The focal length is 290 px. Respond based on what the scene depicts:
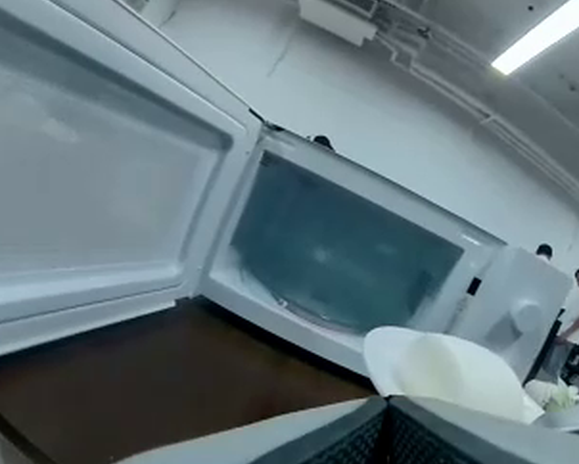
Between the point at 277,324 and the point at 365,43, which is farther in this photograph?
the point at 365,43

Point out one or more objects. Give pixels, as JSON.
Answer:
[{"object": "door", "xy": [33, 183]}, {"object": "dish", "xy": [445, 371]}]

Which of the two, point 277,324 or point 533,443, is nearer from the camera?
point 533,443

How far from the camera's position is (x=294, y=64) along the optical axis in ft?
11.78

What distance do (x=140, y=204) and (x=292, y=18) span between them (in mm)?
4295

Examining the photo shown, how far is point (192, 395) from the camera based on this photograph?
0.25 m

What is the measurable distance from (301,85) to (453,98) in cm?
191.6

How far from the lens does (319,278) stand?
15.18 inches

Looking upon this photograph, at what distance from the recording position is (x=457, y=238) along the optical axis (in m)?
0.31

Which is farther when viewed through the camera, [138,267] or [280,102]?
[280,102]

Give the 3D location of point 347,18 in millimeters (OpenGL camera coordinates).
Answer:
(508, 2525, -3016)

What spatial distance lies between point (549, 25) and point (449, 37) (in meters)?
1.21

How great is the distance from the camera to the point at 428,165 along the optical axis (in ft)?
11.06

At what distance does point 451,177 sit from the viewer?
3323 mm

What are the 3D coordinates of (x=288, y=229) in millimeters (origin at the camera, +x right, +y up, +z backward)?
(-2, 4, -394)

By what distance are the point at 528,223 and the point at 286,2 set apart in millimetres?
4578

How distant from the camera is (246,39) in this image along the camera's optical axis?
12.002 feet

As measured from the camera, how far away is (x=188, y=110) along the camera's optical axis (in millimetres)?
261
